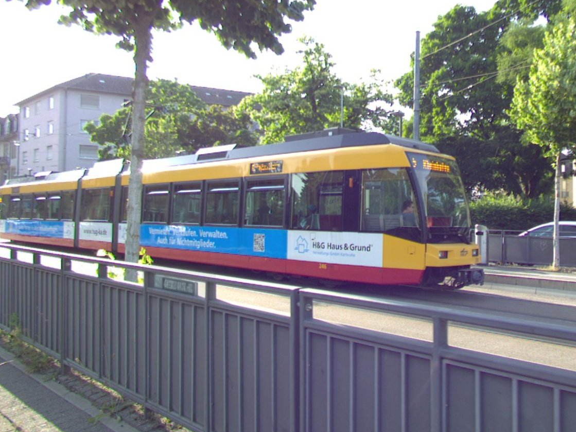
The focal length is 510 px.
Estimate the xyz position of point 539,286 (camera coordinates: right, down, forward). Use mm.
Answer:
(5188, 1424, 10103)

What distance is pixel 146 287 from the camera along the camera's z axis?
38.8 feet

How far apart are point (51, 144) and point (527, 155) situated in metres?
54.7

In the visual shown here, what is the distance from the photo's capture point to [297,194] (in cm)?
1165

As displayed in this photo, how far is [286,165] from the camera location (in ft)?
39.3

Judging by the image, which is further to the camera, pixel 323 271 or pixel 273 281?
pixel 273 281

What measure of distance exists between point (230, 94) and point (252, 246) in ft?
209

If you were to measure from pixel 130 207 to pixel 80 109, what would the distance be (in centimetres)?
6349

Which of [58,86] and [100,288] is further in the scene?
[58,86]

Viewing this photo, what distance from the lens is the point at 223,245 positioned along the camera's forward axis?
44.7ft

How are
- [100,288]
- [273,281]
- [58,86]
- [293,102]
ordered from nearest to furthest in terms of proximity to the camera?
[100,288]
[273,281]
[293,102]
[58,86]

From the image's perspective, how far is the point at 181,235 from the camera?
50.1ft

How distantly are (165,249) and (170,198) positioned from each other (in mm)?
1498

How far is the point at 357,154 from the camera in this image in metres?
10.3

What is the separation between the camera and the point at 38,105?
6798cm

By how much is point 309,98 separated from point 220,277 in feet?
64.3

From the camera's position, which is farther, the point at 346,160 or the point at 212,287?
the point at 212,287

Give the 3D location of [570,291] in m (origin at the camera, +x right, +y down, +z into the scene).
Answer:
(5.59, 1.47, 9.61)

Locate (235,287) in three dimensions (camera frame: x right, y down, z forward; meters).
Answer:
(-1.16, 1.57, 12.01)

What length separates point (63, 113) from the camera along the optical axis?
62.3 metres

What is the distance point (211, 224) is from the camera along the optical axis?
14.2 m

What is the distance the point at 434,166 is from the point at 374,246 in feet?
6.54

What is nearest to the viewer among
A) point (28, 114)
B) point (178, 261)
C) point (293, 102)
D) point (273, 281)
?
point (273, 281)
